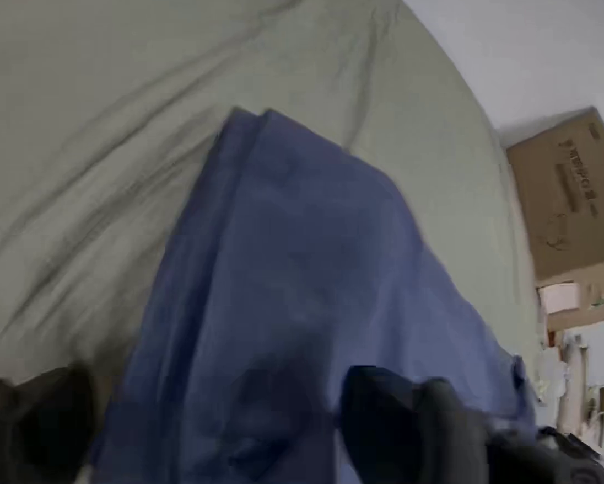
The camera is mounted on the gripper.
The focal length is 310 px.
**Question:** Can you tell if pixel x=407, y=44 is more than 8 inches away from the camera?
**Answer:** yes

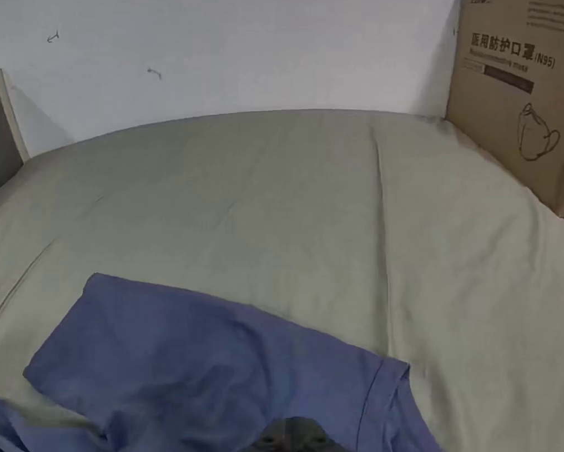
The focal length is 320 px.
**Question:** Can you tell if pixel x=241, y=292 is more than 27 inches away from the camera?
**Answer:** no

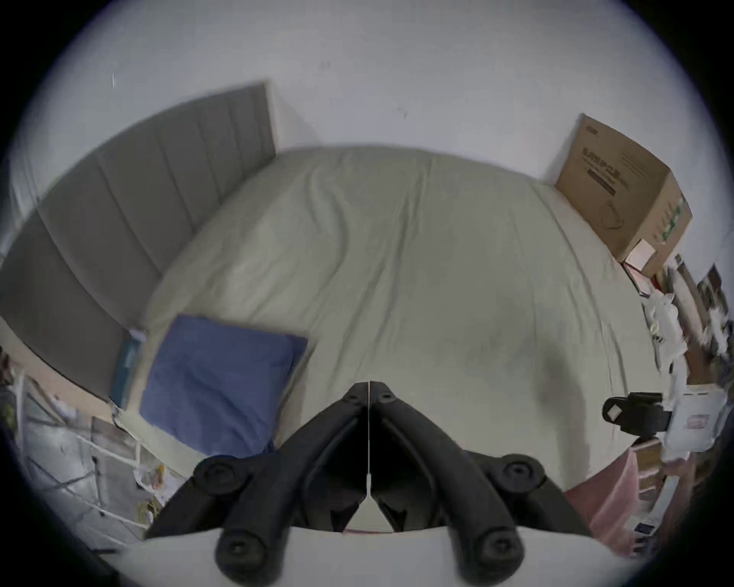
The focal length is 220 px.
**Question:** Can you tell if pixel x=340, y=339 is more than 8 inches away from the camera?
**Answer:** yes

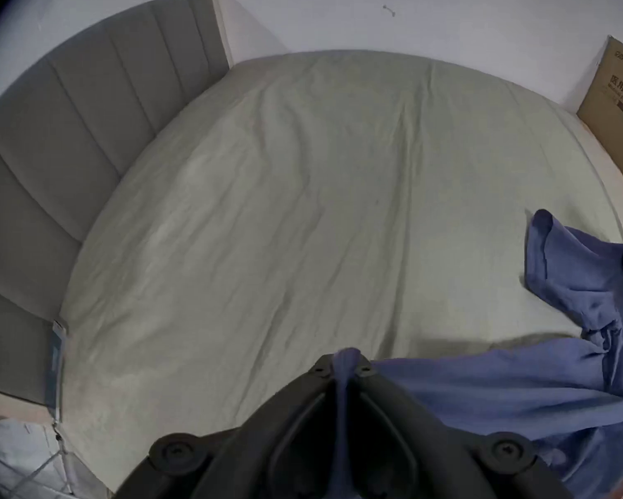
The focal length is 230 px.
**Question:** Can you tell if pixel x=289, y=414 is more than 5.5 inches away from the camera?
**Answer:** no

